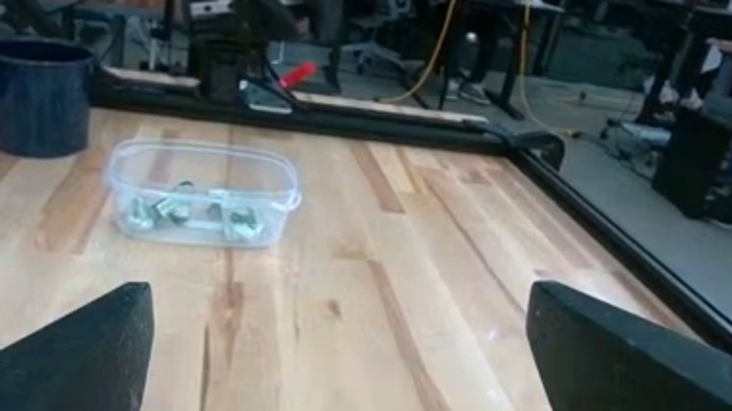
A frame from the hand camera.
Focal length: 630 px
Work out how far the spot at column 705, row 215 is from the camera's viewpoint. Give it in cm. 326.5 cm, roughly.
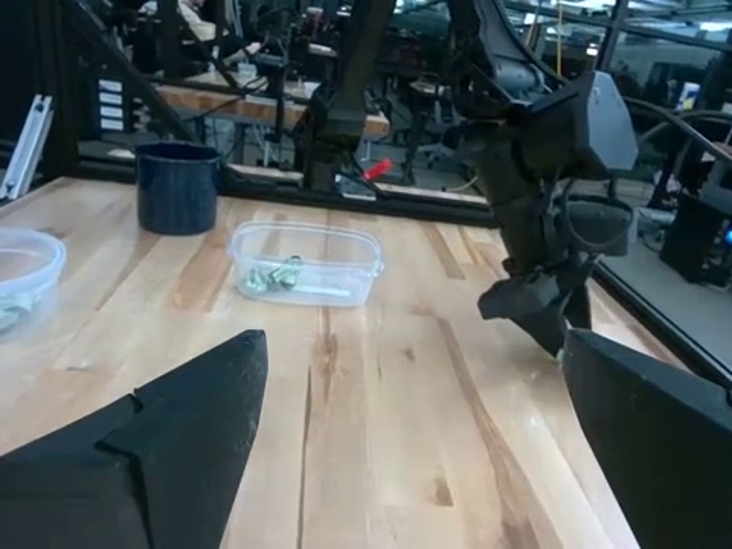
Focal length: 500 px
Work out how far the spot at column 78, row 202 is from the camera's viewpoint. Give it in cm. 62.1 cm, roughly.
